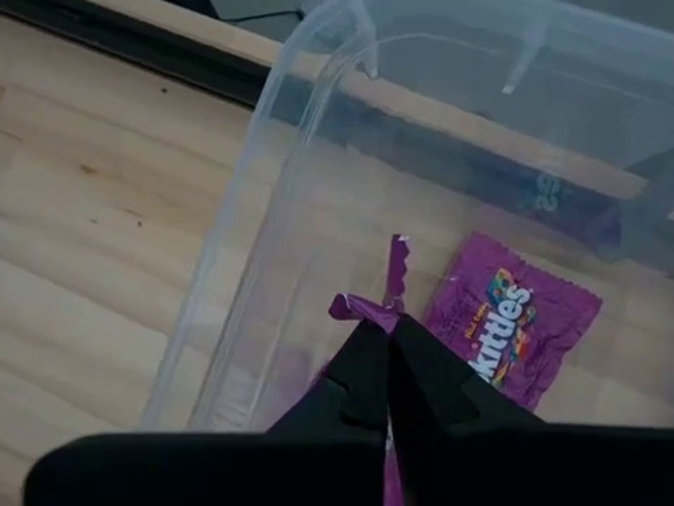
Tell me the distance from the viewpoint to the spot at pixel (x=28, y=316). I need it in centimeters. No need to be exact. 25cm or so.
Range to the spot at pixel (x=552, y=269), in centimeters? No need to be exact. It's 23cm away.
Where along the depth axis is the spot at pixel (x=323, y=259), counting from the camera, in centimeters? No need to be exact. 24cm or so.
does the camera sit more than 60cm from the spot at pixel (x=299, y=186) No
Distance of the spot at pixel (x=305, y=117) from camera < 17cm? Yes
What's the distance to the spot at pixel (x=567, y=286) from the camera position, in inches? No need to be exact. Roughly 9in.
